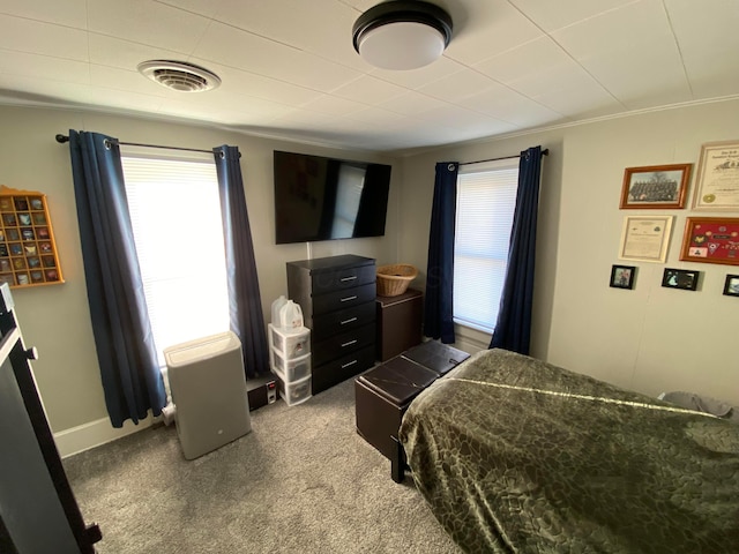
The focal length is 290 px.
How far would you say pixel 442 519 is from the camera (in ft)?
4.59

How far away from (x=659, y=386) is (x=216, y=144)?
366 centimetres

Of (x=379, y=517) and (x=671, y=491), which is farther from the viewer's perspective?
(x=379, y=517)

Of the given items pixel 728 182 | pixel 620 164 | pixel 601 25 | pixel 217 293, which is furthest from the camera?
pixel 217 293

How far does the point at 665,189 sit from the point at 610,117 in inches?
24.1

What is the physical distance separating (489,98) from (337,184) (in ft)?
5.13

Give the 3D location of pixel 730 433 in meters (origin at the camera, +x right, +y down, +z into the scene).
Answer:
(1.64, 0.71, 1.34)

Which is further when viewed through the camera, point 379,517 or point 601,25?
point 379,517

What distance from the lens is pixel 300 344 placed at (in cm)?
252

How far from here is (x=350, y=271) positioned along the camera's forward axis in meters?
2.73

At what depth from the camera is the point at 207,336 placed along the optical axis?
2.28 m

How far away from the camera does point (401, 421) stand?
178 centimetres

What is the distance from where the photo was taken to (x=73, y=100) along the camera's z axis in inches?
65.4

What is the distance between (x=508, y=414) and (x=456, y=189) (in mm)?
2248

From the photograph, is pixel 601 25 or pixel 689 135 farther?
pixel 689 135

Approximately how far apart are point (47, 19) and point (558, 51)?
5.83 ft

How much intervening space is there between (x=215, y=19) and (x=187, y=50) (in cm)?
28

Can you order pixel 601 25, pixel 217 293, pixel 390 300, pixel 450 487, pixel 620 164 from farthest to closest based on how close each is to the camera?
pixel 390 300, pixel 217 293, pixel 620 164, pixel 450 487, pixel 601 25

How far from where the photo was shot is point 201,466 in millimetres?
1910

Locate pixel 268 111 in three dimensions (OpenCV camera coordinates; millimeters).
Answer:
(-655, -1074, 1911)

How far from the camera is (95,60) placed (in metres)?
1.20

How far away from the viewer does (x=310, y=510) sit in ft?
5.32

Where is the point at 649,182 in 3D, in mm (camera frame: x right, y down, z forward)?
(1832, -616, 1929)
